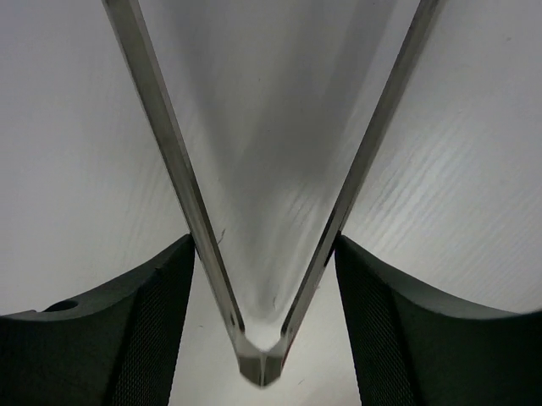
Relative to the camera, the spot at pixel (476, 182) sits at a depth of 151 mm.
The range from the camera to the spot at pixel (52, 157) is 166 mm.
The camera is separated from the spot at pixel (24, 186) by 176 mm.
